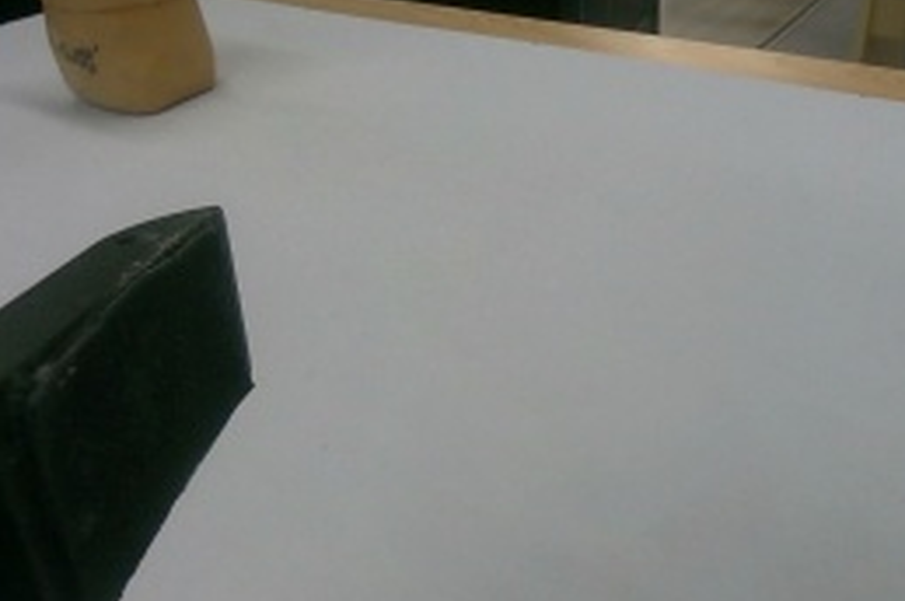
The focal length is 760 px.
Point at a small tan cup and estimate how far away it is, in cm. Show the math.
Location: (127, 26)
Endpoints: (55, 46), (195, 4)
Size in pixels = √((195 − 55)² + (46 − 4)²) = 146 px
Real size ≈ 7.5 cm
Distance from the camera = focal length × real size ÷ size in pixels = 760 × 7.5 ÷ 146 = 39.0 cm
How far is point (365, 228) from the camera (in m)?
0.306
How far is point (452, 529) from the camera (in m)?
0.186
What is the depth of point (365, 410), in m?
0.221
